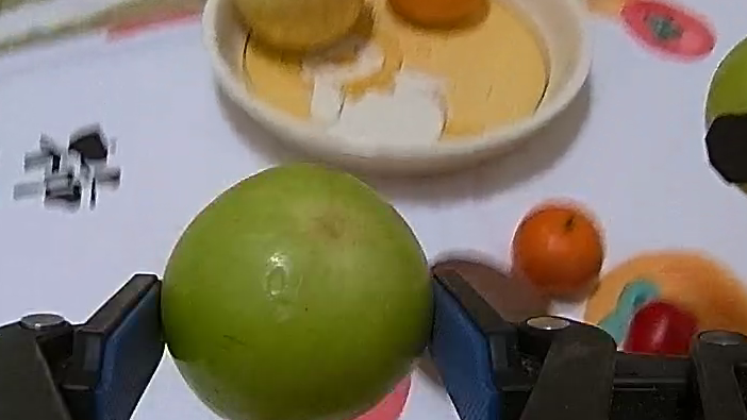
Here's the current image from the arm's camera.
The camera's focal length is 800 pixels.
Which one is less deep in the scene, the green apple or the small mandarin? green apple
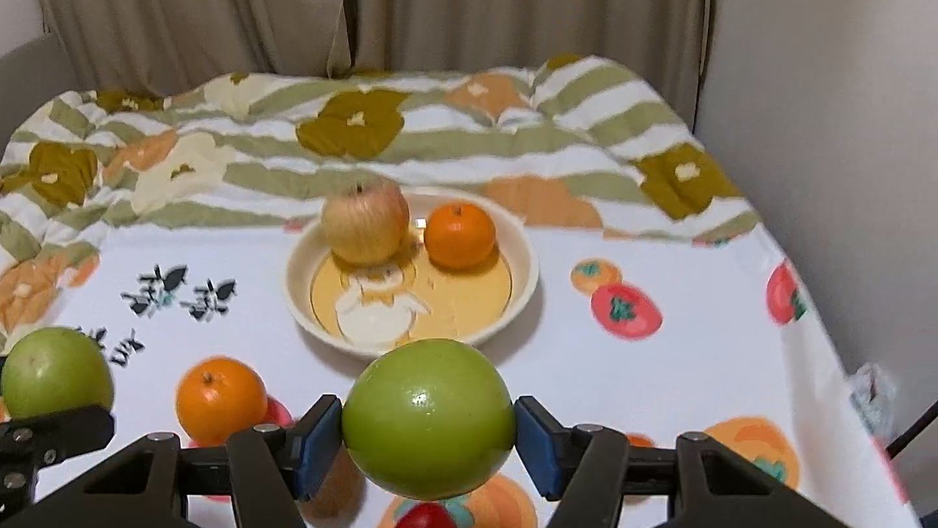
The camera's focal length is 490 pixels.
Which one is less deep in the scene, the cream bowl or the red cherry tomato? red cherry tomato
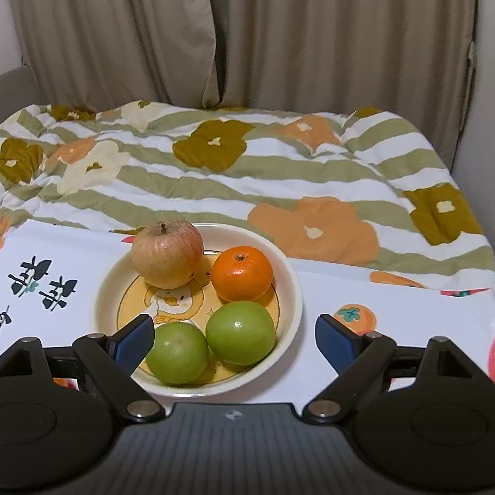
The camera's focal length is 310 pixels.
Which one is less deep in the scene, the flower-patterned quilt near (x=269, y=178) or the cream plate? cream plate
